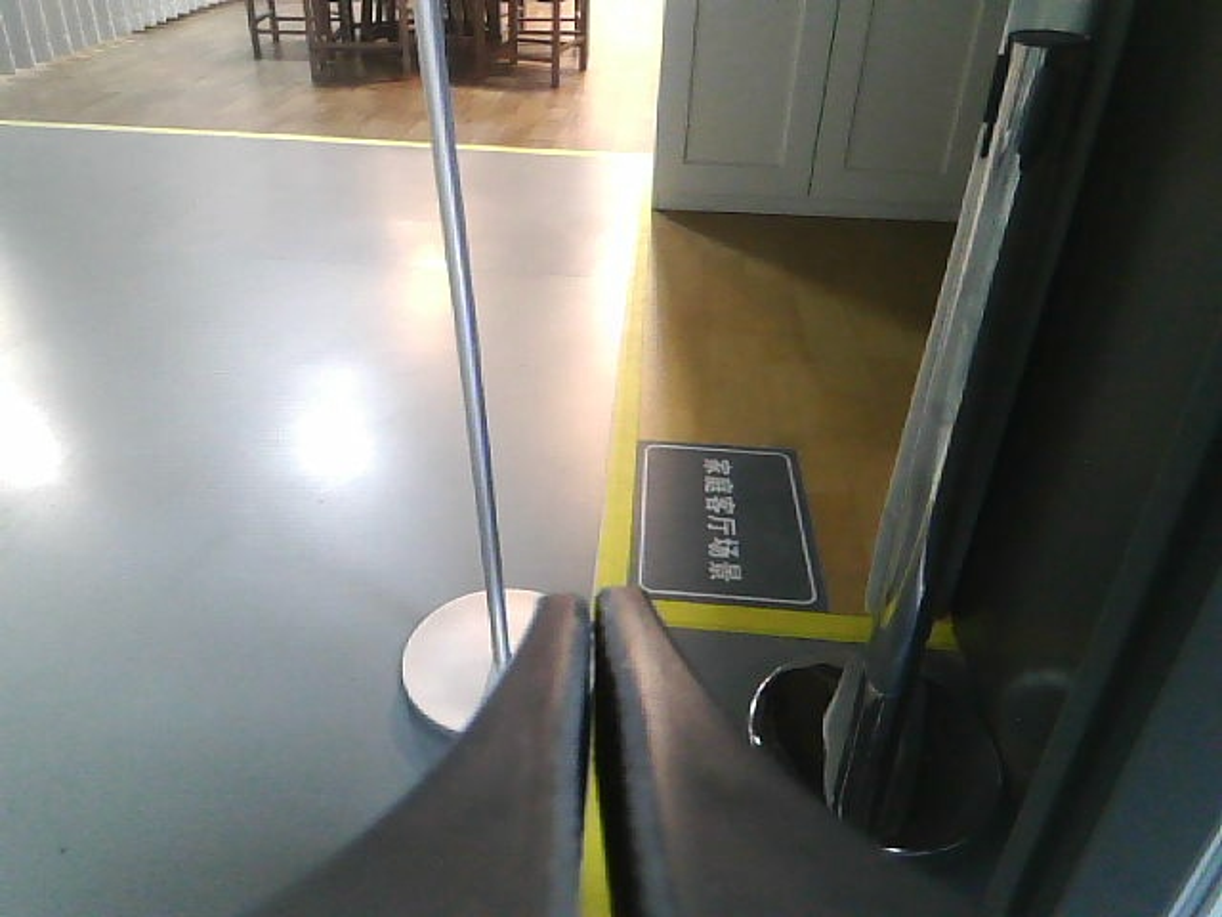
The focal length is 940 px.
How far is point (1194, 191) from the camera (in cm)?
80.9
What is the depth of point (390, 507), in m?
1.598
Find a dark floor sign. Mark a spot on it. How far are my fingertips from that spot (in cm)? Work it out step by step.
Where the fingertips would meet: at (591, 652), depth: about 12.0 cm
Dark floor sign: at (722, 516), depth: about 158.4 cm
Ahead = object depth - fingertip depth = 158.4 - 12.0 = 146.4 cm
Right of the fingertips: about 22.4 cm
Down from the fingertips: about 13.7 cm
Total distance = sqrt(ahead^2 + right^2 + down^2) = sqrt(146.4^2 + 22.4^2 + 13.7^2) = 148.7 cm
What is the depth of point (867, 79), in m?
2.637
